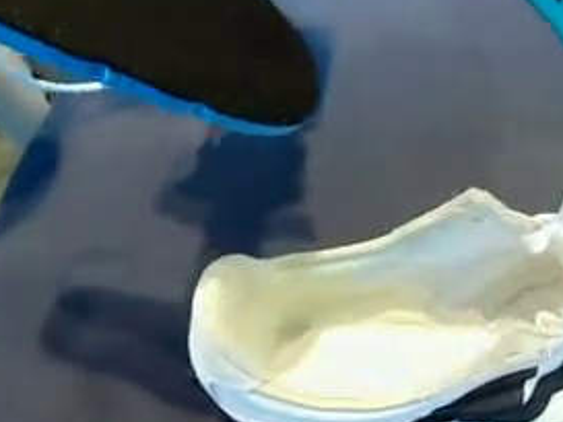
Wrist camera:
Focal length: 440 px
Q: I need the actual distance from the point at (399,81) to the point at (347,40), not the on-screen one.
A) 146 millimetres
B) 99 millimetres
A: B)
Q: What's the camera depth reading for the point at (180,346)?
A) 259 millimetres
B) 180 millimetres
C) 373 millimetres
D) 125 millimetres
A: A)
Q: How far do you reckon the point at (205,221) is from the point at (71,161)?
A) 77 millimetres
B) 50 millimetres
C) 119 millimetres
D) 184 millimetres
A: D)
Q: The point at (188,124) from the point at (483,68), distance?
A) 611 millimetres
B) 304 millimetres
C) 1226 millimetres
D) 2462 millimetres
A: B)
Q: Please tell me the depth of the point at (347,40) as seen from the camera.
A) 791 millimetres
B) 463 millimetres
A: B)
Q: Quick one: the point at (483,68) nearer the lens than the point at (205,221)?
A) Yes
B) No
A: B)
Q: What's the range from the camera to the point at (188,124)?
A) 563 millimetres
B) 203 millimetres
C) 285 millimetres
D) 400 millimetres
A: D)
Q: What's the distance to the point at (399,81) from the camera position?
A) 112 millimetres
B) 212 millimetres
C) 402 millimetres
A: C)
